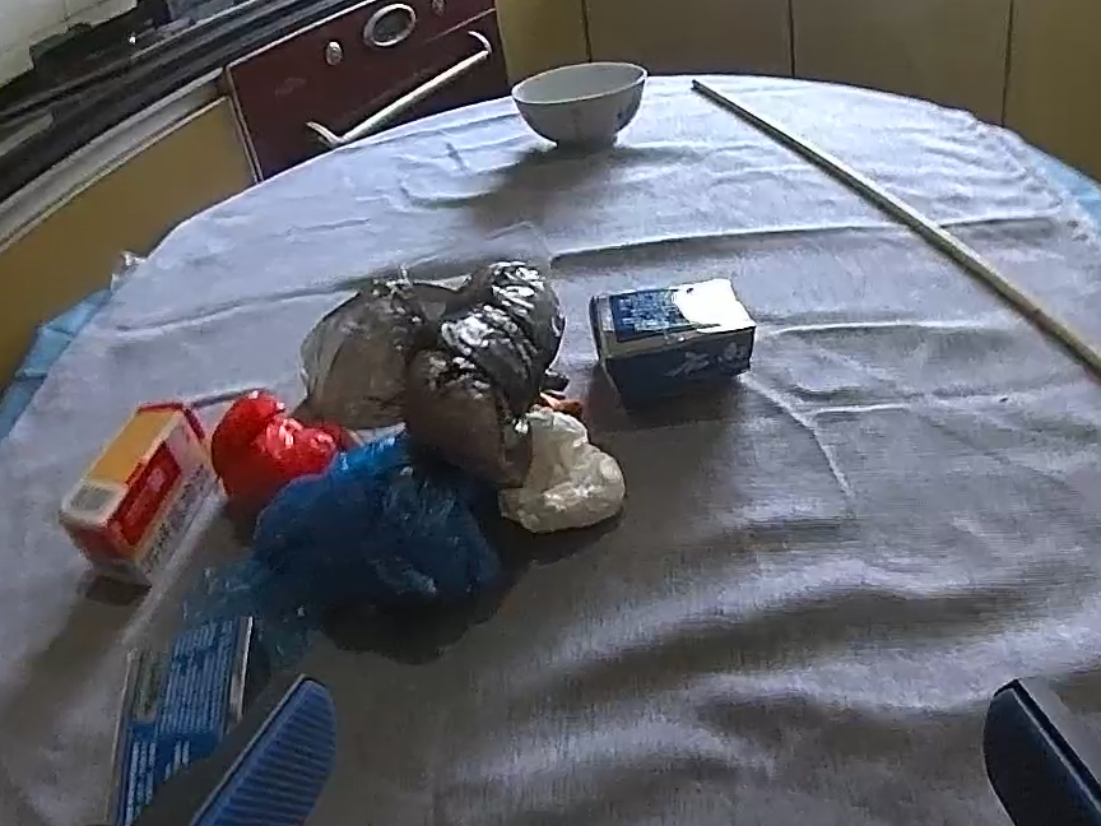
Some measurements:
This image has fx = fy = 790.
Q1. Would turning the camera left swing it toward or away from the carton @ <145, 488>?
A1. Toward

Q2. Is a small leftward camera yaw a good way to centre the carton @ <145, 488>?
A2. Yes

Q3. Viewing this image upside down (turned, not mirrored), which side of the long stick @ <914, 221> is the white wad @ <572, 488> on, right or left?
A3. Right

